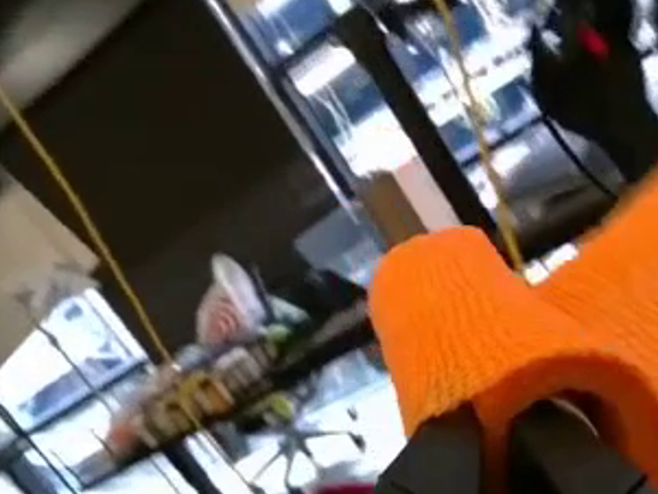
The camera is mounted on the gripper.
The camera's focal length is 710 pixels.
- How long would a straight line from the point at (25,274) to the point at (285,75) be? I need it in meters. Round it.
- 2.19 m.
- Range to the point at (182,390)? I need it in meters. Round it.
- 2.46 m.
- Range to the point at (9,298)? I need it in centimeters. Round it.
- 472 cm.
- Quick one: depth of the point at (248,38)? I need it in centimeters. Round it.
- 367 cm.
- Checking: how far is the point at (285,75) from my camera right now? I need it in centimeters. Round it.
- 367 cm.
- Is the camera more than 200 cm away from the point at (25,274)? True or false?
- True.
